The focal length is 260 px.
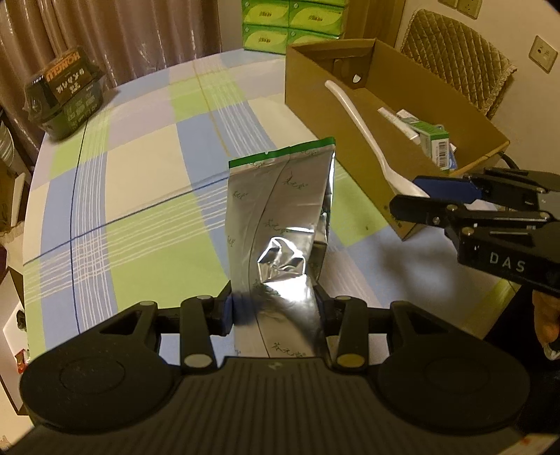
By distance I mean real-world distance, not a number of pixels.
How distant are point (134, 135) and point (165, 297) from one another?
293 mm

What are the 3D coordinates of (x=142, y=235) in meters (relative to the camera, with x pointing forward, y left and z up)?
(0.306, 0.171, -0.008)

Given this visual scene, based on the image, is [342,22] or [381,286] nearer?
[381,286]

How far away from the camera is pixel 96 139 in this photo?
39.3 centimetres

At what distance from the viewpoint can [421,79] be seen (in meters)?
0.355

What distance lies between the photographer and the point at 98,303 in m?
0.261

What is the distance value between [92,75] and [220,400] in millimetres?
596

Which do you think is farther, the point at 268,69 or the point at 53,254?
the point at 268,69

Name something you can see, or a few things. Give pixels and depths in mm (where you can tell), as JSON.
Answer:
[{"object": "cardboard box", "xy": [315, 84], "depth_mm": 309}, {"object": "spoon", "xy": [361, 126]}, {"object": "padded chair", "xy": [455, 60], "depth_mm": 580}, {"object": "checked tablecloth", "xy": [140, 168], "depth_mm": 353}, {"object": "dark noodle bowl pack", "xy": [64, 93]}, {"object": "silver foil pouch", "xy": [280, 217], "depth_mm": 120}]

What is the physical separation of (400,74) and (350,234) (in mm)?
328

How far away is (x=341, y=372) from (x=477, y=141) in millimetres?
424

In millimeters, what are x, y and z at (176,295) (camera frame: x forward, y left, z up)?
(271, 111, -74)

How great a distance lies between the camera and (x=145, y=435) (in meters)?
0.034

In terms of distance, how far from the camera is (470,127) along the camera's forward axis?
308 millimetres

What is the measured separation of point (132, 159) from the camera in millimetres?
361

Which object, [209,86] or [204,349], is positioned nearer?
[204,349]

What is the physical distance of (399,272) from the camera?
0.957 ft

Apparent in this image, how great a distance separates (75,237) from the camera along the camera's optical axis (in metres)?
0.300
